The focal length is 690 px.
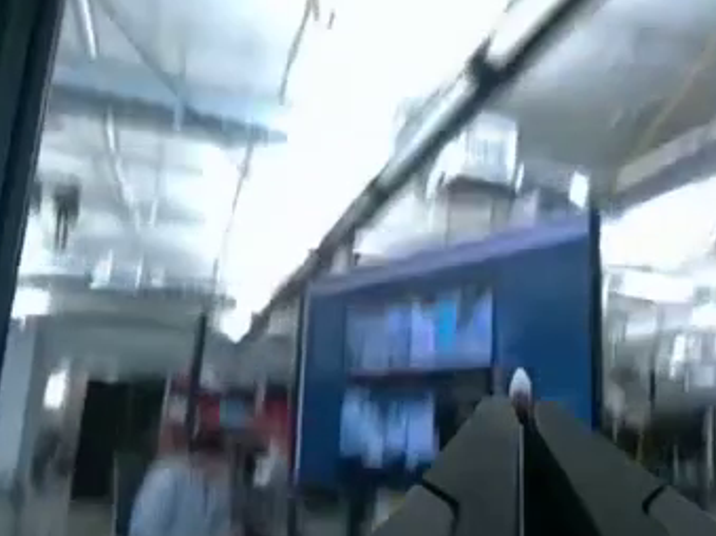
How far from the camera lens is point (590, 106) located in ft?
12.610

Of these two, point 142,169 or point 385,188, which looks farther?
point 142,169

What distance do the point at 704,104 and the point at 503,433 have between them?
13.813 ft

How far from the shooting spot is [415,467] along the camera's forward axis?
3.477 ft

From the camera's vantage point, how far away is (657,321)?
4.608 metres

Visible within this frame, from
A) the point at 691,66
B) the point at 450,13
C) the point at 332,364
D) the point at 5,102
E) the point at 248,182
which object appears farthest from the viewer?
the point at 248,182

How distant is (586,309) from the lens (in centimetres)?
87.1

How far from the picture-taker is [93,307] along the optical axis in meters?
4.757

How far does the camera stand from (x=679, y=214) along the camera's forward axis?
4.497m

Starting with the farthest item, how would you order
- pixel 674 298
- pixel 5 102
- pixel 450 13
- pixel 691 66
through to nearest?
pixel 674 298 → pixel 691 66 → pixel 450 13 → pixel 5 102

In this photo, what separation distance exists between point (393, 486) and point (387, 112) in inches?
119.69

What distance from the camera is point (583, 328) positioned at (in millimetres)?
868

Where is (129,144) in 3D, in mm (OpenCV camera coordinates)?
(-1315, -716, 4299)

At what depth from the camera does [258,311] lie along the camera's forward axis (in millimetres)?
4591

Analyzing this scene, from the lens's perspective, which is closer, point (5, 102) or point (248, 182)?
point (5, 102)

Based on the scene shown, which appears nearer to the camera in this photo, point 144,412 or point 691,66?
point 691,66

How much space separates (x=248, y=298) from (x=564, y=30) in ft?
10.219

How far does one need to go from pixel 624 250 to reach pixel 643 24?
185.2 centimetres

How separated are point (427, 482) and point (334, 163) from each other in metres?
3.890

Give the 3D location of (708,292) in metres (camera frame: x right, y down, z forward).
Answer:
(2.515, 0.167, 4.638)

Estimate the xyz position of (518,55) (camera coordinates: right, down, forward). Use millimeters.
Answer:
(479, -631, 2035)

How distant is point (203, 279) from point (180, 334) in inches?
15.10

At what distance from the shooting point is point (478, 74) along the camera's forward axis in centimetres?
220.9
